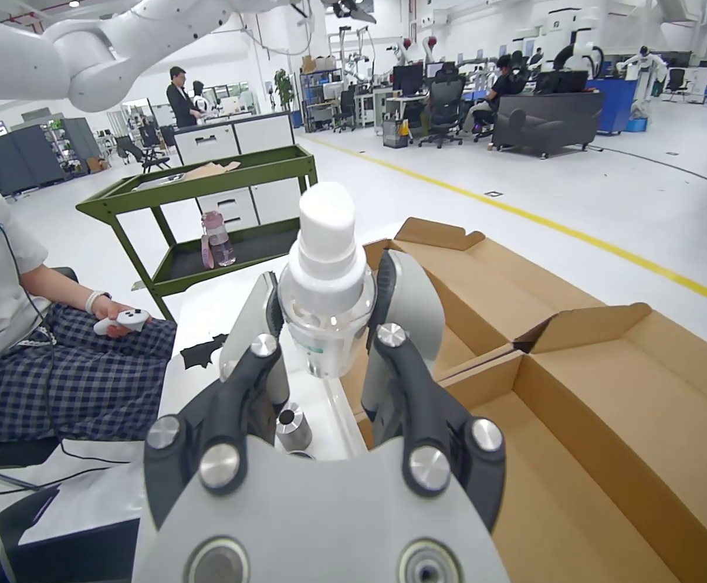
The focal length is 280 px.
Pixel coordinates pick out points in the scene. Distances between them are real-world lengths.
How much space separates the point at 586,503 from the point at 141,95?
24.385 feet

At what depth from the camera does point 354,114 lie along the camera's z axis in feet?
18.17

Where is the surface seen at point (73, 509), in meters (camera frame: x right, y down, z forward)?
(-0.555, 0.439, 0.492)

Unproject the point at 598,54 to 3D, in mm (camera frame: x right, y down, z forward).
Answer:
(2633, -2519, 2672)

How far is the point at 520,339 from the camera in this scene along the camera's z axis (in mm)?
339

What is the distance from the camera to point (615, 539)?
0.782 feet

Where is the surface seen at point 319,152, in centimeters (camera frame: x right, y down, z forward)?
(-57.9, -225.9, 440.2)

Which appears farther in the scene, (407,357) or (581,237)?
(581,237)

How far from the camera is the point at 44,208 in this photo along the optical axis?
3469 mm

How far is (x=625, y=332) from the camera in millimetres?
398

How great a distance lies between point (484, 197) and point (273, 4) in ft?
7.49

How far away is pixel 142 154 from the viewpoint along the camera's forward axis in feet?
13.73

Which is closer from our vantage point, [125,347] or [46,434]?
[46,434]

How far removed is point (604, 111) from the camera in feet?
10.95

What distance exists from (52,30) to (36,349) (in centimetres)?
61.1

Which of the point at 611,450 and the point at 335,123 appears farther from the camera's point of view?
the point at 335,123

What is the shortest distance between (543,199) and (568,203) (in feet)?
0.58

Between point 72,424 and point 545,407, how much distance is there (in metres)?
0.84

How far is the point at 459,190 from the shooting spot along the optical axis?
8.255 feet

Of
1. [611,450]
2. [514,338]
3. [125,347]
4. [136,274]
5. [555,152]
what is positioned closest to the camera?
[611,450]

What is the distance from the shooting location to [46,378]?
19.74 inches

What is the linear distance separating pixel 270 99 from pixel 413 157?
386.0cm

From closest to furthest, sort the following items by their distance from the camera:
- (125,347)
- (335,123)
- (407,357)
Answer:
(407,357), (125,347), (335,123)
